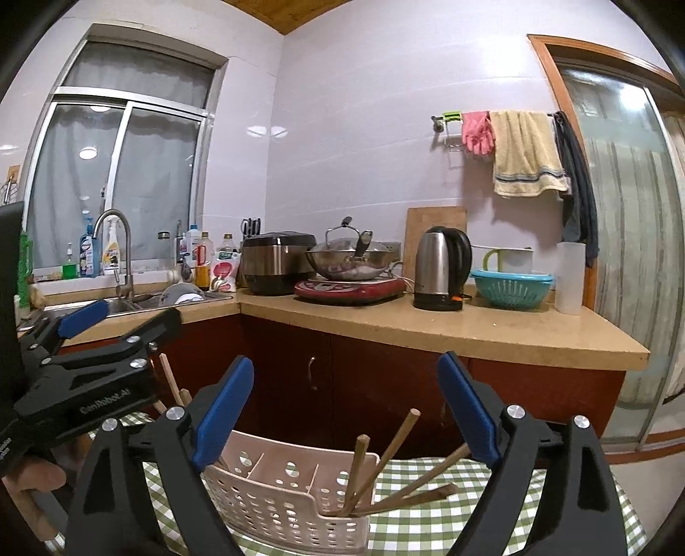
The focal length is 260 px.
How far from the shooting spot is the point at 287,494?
0.171 m

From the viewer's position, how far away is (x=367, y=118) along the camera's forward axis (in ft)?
3.778

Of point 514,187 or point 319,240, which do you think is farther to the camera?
point 319,240

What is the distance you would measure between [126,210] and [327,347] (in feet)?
4.392

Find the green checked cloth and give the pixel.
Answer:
[429, 526]

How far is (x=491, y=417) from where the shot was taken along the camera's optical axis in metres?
0.074

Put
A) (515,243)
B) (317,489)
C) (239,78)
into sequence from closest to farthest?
(317,489) < (515,243) < (239,78)

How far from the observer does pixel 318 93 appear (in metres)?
1.305

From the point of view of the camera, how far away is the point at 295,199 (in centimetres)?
146.4

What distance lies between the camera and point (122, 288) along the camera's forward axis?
0.801 meters

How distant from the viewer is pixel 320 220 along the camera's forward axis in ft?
4.500

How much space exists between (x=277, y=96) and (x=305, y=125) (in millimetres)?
508

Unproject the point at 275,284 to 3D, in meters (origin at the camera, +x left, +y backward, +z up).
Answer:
(0.260, -0.970, 0.014)

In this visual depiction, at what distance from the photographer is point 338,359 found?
65.1 cm

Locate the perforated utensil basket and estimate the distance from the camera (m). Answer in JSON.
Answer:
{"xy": [282, 492], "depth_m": 0.171}

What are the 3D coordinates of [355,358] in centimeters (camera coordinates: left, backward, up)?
(-2.5, -62.0, -16.9)

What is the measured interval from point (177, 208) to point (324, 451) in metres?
1.579

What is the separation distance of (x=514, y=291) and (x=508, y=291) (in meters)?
0.019

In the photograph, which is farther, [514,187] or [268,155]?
[268,155]
